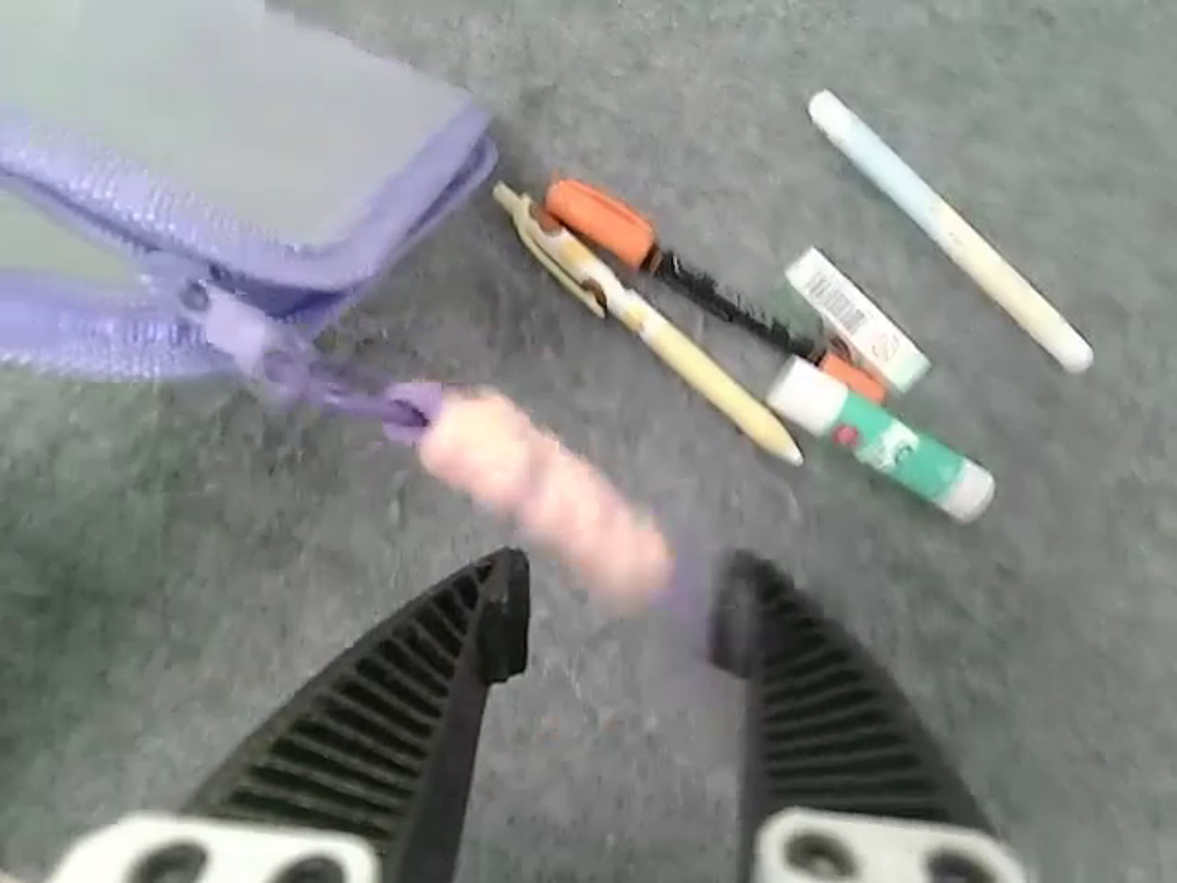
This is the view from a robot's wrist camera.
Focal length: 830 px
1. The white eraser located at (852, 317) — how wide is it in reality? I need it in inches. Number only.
0.7
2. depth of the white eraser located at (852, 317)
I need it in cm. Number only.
29.2
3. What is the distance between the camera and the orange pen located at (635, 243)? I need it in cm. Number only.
29.5
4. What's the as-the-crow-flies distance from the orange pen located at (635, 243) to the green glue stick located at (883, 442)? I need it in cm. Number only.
11.1
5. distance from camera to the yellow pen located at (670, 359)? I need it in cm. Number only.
29.2
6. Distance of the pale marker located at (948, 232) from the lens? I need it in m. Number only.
0.309
